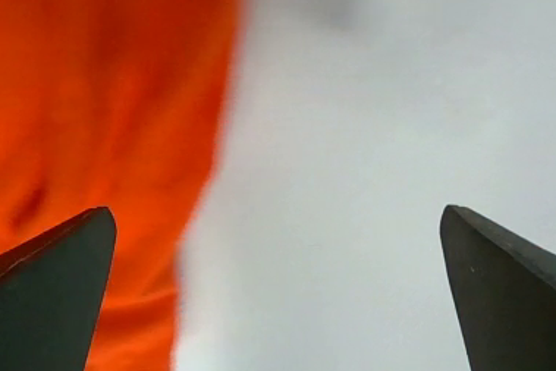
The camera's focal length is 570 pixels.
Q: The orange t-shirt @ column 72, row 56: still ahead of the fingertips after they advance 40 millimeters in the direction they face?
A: Yes.
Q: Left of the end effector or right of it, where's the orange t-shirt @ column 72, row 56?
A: Should be left.
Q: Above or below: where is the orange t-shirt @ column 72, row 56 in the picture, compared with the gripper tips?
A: In the picture, the orange t-shirt @ column 72, row 56 is above the gripper tips.
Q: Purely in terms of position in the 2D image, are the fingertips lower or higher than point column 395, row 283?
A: The fingertips are higher in the 2D image.
